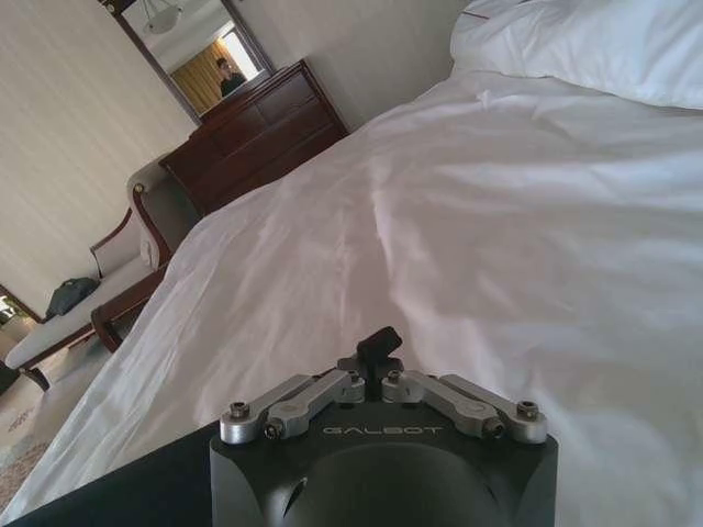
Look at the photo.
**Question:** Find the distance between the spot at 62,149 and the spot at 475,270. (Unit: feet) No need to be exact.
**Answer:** 12ft

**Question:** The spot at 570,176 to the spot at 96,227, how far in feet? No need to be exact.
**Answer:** 12ft

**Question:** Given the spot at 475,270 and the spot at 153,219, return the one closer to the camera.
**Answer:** The spot at 475,270

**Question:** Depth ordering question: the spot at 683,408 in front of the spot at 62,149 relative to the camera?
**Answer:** Yes

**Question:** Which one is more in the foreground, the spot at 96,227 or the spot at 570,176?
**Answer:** The spot at 570,176

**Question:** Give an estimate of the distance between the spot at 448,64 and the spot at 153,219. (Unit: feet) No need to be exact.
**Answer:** 7ft

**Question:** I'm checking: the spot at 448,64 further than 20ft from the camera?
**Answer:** No

